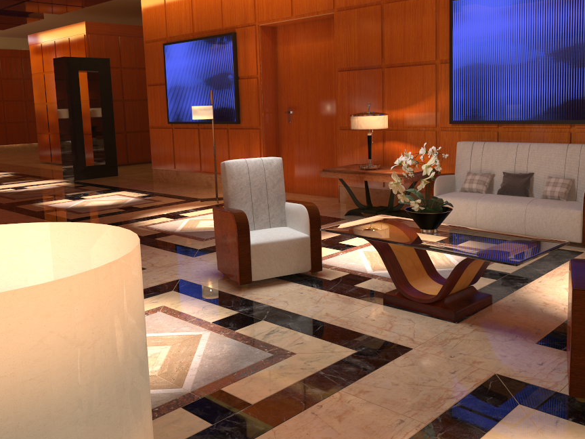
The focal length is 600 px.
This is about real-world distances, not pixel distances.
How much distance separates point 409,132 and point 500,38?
1601mm

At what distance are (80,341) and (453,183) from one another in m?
6.60

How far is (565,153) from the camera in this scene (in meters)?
5.92

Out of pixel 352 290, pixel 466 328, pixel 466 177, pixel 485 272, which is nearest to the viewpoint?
pixel 466 328

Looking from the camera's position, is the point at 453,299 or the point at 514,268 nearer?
the point at 453,299

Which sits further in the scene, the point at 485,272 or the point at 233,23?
the point at 233,23

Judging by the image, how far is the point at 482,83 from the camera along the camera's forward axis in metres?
6.64

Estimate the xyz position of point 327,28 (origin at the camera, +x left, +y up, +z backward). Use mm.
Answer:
(-509, 2796, -8622)

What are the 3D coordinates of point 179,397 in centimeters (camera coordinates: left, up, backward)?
(55, -87, -303)

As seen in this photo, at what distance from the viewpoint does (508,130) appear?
6.59 metres

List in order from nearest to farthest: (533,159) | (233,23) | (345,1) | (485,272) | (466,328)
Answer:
(466,328), (485,272), (533,159), (345,1), (233,23)

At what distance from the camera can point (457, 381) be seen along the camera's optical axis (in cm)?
306

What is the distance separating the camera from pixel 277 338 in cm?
372

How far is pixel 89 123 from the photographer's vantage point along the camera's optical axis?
14.7 metres

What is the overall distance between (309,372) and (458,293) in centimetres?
136

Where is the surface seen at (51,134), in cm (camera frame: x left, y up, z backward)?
(649, 229, -1624)

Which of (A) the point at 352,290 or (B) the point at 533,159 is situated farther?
(B) the point at 533,159

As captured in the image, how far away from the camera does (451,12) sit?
22.1 feet

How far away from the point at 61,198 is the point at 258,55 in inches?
158

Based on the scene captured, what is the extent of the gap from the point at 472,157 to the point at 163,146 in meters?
6.57

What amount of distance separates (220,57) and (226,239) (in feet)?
18.7

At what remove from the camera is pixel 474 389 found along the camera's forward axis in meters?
2.98

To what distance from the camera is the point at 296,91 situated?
9247 mm
